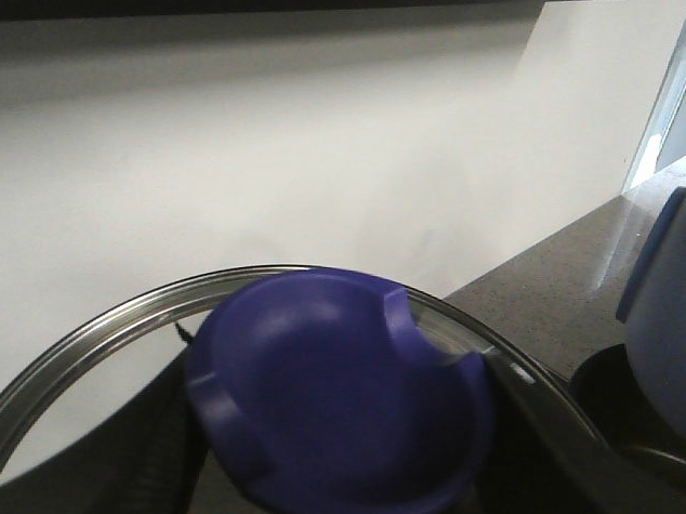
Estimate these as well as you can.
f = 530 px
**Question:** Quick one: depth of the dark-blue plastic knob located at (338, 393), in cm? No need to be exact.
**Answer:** The camera is 11 cm from the dark-blue plastic knob located at (338, 393).

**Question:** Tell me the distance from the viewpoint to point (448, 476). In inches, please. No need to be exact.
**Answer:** The camera is 4 in from point (448, 476).

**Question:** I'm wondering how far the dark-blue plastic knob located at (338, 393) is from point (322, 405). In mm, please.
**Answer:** Approximately 4 mm.

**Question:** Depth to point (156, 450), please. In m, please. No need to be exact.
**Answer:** Point (156, 450) sits about 0.08 m away.

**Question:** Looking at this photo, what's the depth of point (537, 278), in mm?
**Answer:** About 612 mm.

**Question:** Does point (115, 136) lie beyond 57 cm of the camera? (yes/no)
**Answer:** No

